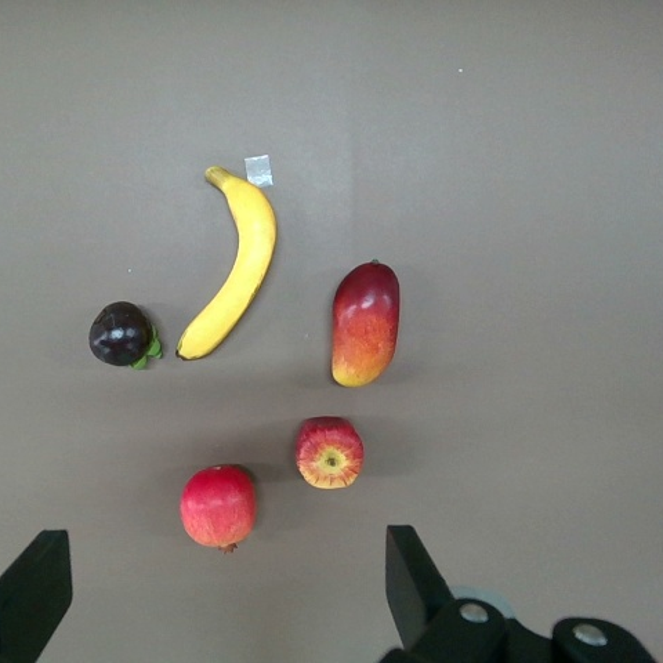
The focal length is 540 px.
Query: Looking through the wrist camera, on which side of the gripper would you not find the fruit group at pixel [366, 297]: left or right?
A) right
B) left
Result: B
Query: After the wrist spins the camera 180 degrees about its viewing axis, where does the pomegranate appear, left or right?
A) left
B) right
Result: B
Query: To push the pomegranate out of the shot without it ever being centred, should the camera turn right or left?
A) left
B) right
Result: B
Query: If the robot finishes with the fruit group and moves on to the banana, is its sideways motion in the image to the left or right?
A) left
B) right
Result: A
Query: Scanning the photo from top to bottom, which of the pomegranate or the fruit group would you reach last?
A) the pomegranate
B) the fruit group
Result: A
